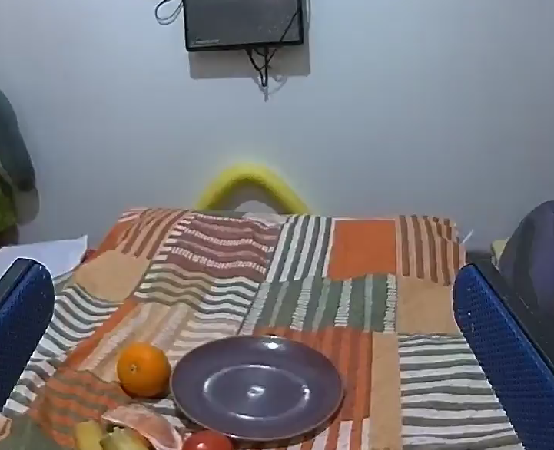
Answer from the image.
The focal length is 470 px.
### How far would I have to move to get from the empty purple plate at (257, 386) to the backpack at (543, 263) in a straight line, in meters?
About 1.229 meters apart.

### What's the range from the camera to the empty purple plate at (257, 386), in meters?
Approximately 0.534 meters.

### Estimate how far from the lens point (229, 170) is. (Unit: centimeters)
It's about 163.1 centimeters away.

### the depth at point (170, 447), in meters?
0.414 meters or so.

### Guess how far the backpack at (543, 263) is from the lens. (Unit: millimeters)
The backpack at (543, 263) sits about 1384 millimeters away.

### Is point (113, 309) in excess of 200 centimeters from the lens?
No.

